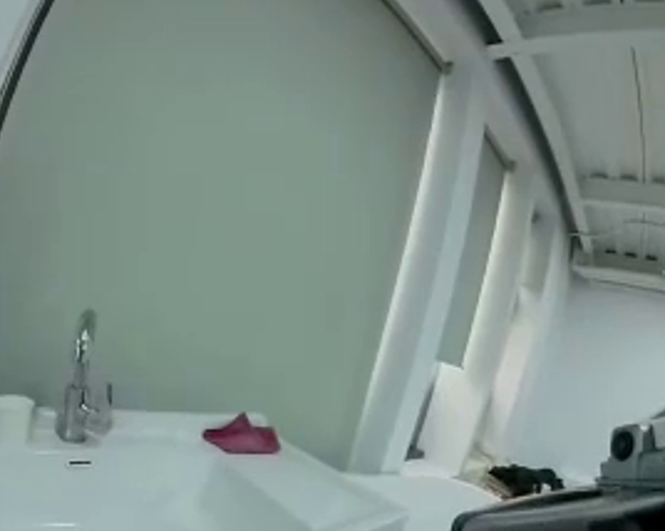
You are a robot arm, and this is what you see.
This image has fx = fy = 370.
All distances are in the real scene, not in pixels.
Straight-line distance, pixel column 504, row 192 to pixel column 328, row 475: 2.55 m.
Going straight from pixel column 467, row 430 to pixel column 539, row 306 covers 1.39 m.
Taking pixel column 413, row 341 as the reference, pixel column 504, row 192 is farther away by 1.08 m.
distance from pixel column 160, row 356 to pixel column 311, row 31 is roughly 1.20 m
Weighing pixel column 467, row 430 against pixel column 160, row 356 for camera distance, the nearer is pixel column 160, row 356.
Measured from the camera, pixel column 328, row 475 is 0.75 m away.
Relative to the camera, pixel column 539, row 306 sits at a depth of 3.12 m.
